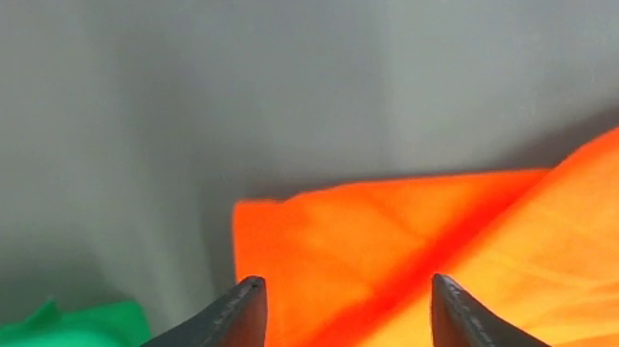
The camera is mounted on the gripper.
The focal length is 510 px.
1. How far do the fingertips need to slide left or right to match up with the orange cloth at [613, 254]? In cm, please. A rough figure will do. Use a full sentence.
Laterally, the orange cloth at [613, 254] lies away from the gripper tips by 12 cm to the right.
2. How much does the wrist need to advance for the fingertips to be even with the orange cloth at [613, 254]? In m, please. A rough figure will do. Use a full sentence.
The orange cloth at [613, 254] lies ahead of the gripper tips, along the gripper axis, by 0.06 m.
